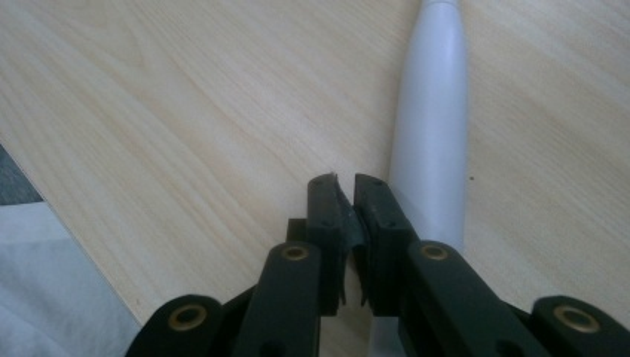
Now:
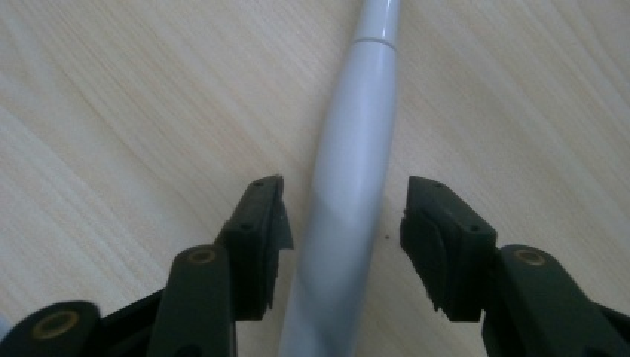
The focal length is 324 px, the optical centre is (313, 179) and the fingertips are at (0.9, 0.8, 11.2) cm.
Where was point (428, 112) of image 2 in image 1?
[493, 74]
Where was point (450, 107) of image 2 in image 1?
[513, 70]
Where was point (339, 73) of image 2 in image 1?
[410, 36]
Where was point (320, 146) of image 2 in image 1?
[398, 104]
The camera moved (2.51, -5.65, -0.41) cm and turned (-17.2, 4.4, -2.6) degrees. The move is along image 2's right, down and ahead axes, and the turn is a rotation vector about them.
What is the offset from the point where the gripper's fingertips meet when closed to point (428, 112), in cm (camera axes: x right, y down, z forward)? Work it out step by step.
Same point in image 1: (493, 74)
Lens distortion: small
Without the rotation = (493, 74) rotated by (17.2, -4.4, 2.6) degrees = (493, -32)
Parallax in y = -32 - 112 = -144 px
Pixels from centre = -32 - 179 = -211 px
Depth = (focal length · move down - pixels from centre · move ahead) / parallax = (324 · (-5.65) - (-211) · (-0.41)) / (-144) = (-1830.6 - 86.51) / (-144) = -1917.11 / (-144) = 13.3 cm
Right of the camera = (x - centre x) · depth / focal length = (428 - 313) · 13.3 / 324 = 4.7 cm
Down from the camera = (y - centre y) · depth / focal length = (112 - 179) · 13.3 / 324 = -2.8 cm
Offset = (right, down, depth) - fingertips = (4.7, -2.8, 13.3) - (0.9, 0.8, 11.2) = (3.8, -3.6, 2.1) cm
Is that point where the fingertips would close? no
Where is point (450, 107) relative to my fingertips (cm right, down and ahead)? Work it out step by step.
Same point in image 1: (513, 70)
Lens distortion: small
Without the rotation = (513, 70) rotated by (17.2, -4.4, 2.6) degrees = (515, -35)
Parallax in y = -35 - 107 = -142 px
Pixels from centre = -35 - 179 = -214 px
Depth = (focal length · move down - pixels from centre · move ahead) / parallax = (324 · (-5.65) - (-214) · (-0.41)) / (-142) = (-1830.6 - 87.74) / (-142) = -1918.34 / (-142) = 13.5 cm
Right of the camera = (x - centre x) · depth / focal length = (450 - 313) · 13.5 / 324 = 5.7 cm
Down from the camera = (y - centre y) · depth / focal length = (107 - 179) · 13.5 / 324 = -3.0 cm
Offset = (right, down, depth) - fingertips = (5.7, -3.0, 13.5) - (0.9, 0.8, 11.2) = (4.8, -3.8, 2.3) cm
Is that point where the fingertips would close? no
